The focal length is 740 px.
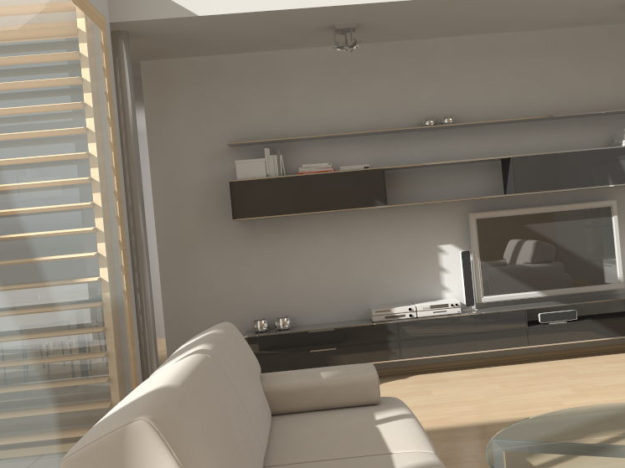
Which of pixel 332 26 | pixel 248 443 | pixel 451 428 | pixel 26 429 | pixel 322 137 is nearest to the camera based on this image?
pixel 248 443

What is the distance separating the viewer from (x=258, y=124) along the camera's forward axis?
6.03 metres

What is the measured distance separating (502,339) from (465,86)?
2.07 meters

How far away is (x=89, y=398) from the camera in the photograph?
382 centimetres

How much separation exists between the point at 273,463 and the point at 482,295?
144 inches

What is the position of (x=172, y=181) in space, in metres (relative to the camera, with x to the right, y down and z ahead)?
(-1.12, -0.42, 6.03)

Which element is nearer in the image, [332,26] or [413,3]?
[413,3]

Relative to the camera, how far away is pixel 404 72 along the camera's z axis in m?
6.03

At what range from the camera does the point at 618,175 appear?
5.74m

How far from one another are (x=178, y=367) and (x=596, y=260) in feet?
14.9

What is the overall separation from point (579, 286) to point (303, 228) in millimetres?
2298

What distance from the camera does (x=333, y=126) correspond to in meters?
6.03

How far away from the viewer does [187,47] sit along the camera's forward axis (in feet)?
18.7

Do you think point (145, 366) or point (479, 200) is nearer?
point (145, 366)

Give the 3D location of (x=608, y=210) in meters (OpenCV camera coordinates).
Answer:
(2.42, -0.19, 5.96)

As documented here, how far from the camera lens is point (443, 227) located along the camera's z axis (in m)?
6.04

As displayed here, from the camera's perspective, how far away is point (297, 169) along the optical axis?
6.04 m

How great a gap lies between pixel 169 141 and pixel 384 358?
243cm

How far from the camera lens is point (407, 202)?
19.8 feet

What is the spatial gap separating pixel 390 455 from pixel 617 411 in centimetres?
106

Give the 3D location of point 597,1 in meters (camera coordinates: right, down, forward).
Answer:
(2.08, -1.70, 5.30)

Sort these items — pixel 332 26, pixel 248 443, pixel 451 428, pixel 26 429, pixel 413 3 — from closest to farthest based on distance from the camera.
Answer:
pixel 248 443, pixel 26 429, pixel 451 428, pixel 413 3, pixel 332 26

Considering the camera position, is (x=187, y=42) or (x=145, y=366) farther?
(x=187, y=42)
